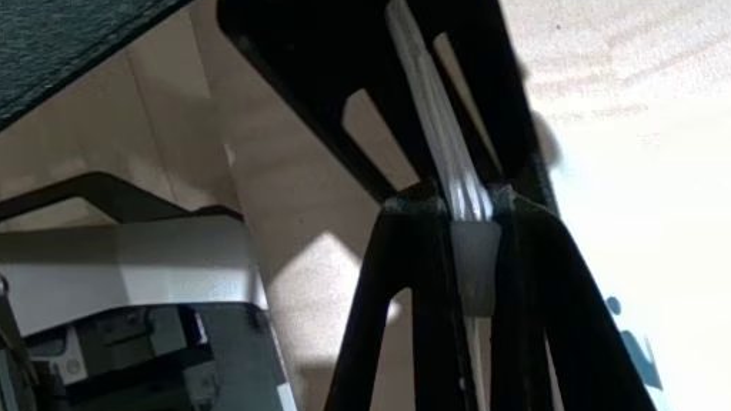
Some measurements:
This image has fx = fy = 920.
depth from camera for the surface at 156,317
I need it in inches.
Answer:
33.7
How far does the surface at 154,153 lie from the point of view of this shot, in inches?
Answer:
45.3
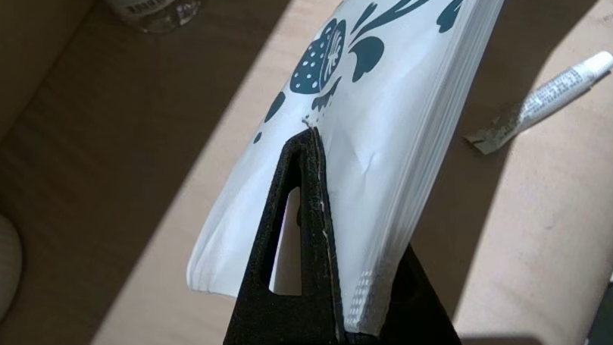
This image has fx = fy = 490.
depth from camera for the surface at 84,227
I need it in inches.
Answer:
11.4
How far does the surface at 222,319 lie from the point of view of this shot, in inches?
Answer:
9.7
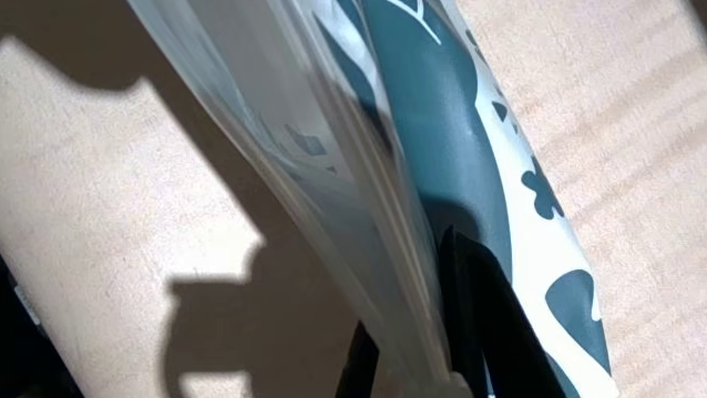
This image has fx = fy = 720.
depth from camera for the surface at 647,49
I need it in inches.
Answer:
8.2
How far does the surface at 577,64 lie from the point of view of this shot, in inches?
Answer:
8.1
